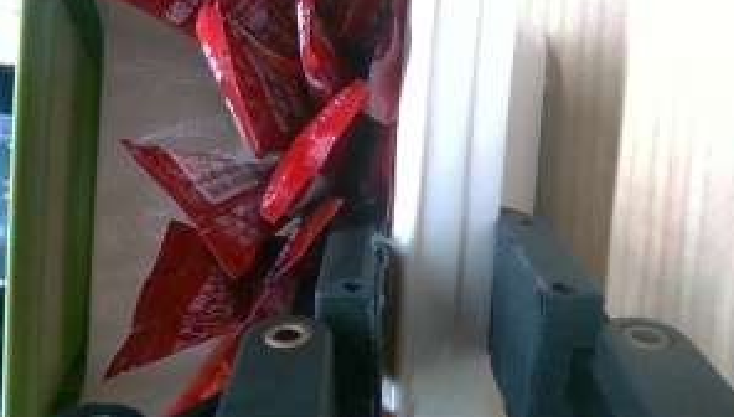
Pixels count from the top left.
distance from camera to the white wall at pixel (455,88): 8.6 cm.
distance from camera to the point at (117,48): 15.7 cm.
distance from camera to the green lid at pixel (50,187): 13.7 cm.
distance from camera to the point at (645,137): 12.0 cm.
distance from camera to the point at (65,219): 14.5 cm.
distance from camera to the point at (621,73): 12.8 cm.
